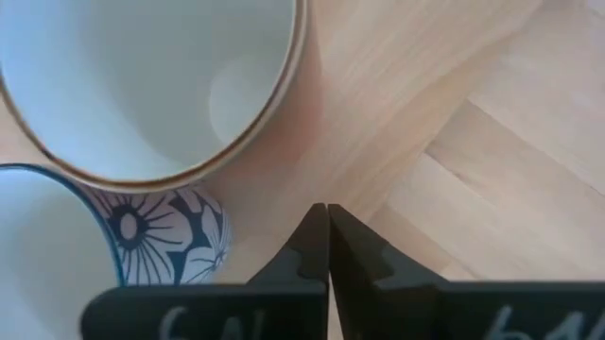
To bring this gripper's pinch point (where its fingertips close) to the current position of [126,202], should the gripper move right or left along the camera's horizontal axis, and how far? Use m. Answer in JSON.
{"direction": "left", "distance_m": 0.073}

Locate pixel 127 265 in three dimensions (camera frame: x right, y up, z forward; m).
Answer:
(-0.055, -0.030, 0.096)

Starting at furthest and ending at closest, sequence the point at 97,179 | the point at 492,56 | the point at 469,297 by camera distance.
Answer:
the point at 492,56, the point at 97,179, the point at 469,297

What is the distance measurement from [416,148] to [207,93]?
0.461 ft

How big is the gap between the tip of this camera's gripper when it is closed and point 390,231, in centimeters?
12.9

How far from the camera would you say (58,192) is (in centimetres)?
10.2

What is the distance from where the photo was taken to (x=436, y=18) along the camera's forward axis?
0.611 feet

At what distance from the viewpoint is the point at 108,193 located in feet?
0.343

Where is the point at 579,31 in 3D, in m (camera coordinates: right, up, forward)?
(0.190, 0.095, 0.208)

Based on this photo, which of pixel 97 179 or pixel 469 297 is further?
pixel 97 179

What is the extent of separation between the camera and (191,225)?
0.141m

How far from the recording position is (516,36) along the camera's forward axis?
8.45 inches

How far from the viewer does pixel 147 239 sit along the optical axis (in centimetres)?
10.9

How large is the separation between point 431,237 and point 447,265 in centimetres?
2.2

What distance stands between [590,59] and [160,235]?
28.3 cm

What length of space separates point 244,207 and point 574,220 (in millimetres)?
220

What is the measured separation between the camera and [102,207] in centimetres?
9.8

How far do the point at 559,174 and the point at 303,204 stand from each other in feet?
0.573

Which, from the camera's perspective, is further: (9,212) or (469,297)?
(9,212)

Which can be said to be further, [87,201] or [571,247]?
[571,247]

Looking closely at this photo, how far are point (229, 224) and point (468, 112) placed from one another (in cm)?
18.4

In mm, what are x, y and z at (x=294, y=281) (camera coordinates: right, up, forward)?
(-1, -21, 57)

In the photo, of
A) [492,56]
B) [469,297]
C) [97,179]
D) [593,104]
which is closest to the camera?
[469,297]

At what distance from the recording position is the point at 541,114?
20.9cm

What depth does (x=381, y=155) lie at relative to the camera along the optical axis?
18.9cm

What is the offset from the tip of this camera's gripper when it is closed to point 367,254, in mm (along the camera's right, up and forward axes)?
(4, 0, -41)

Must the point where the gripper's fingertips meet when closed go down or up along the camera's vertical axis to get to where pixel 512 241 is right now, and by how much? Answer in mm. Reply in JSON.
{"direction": "down", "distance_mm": 30}
